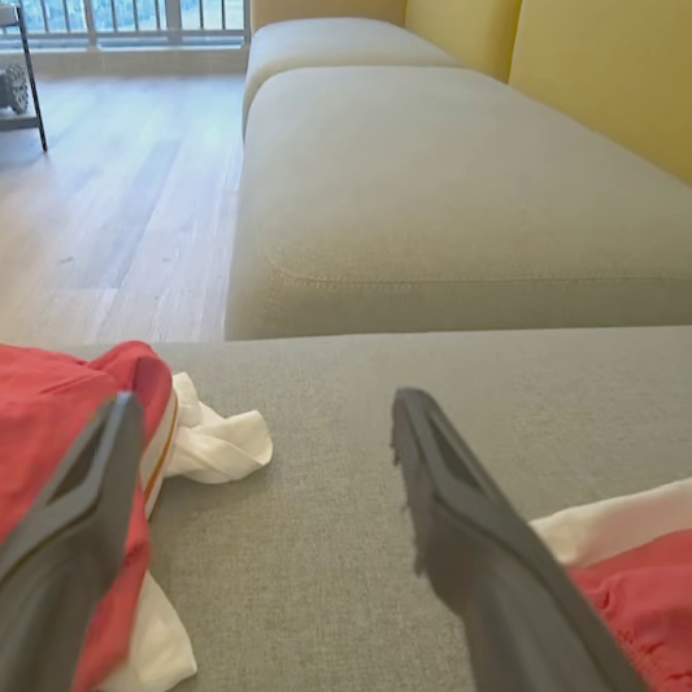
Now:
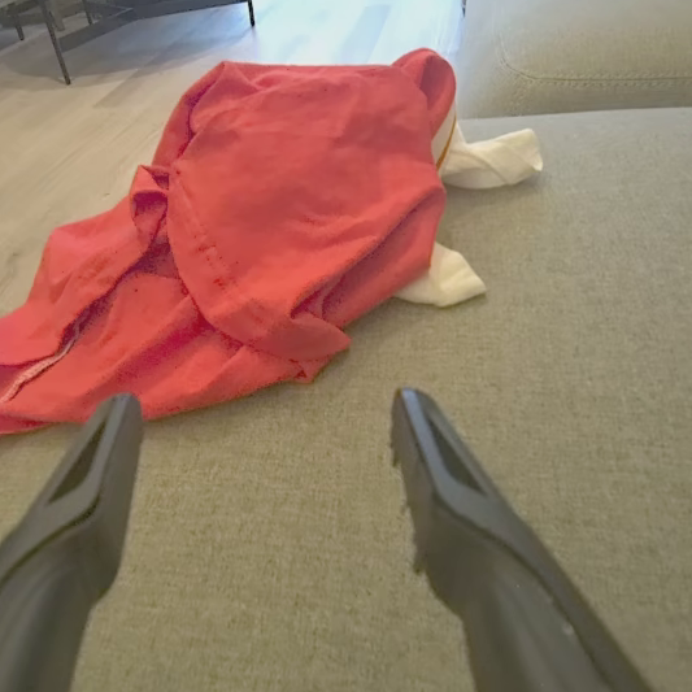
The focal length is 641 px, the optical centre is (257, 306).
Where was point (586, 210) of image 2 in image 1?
[306, 524]
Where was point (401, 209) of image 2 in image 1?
hidden
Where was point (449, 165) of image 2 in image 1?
[168, 468]
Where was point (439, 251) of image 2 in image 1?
[138, 620]
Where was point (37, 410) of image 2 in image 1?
out of view
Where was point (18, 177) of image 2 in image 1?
out of view
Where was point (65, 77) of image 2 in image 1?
out of view
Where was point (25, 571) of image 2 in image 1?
on the gripper
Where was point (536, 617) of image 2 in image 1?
on the gripper
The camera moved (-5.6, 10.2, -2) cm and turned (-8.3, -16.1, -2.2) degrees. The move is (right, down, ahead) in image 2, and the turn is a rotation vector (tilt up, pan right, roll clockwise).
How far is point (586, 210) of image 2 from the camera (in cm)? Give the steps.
Match in image 1: (306, 524)
Lens distortion: small
Without the rotation = (306, 524) rotated by (8.3, 16.1, 2.2) degrees = (484, 439)
Shift in y = 439 - 210 = 229 px
Pixels from centre = 439 - 306 = 133 px
Depth = (focal length × move down - pixels from centre × move ahead) / shift = (641 × 10.2 - 133 × (-2)) / 229 = (6538.2 - (-266)) / 229 = 6804.2 / 229 = 29.7 cm
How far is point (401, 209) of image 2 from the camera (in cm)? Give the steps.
Match in image 1: hidden, so can't triangulate
Estimated depth ≈ 26.0 cm
